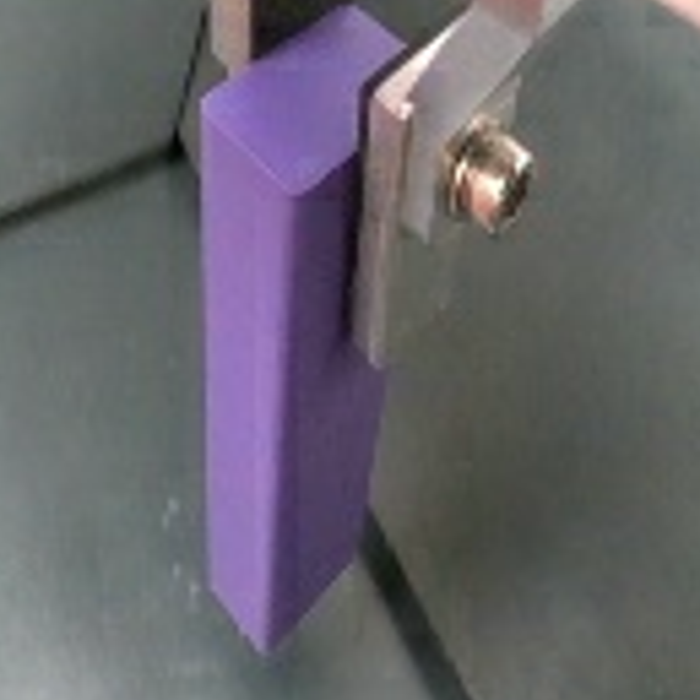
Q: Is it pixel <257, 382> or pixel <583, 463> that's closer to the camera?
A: Pixel <257, 382>.
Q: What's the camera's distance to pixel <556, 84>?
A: 25 centimetres.
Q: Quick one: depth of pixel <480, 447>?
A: 24 centimetres.
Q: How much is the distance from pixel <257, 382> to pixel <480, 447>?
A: 11 centimetres.
